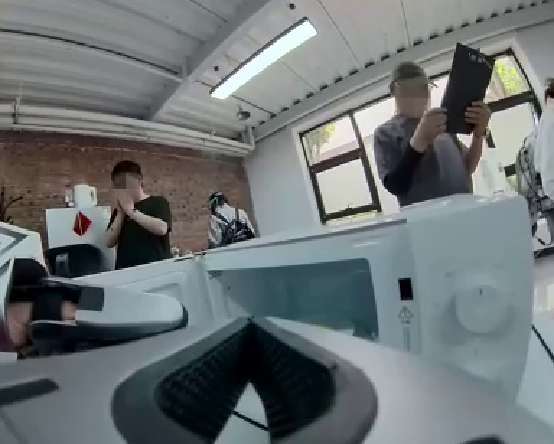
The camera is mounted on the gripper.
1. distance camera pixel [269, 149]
Roughly 316.9 centimetres.
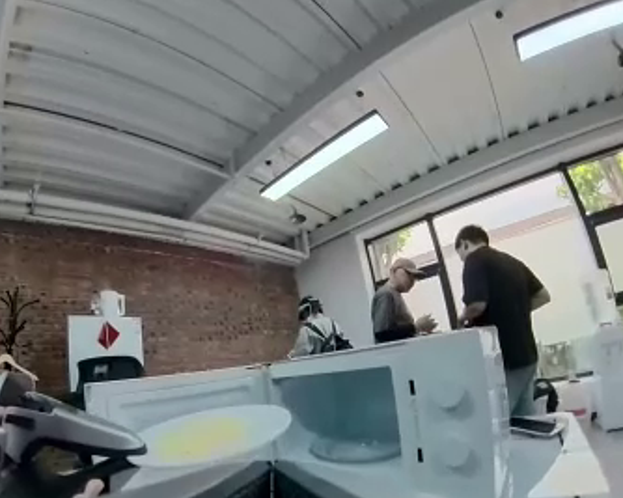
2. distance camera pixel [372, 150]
Roughly 249.3 centimetres.
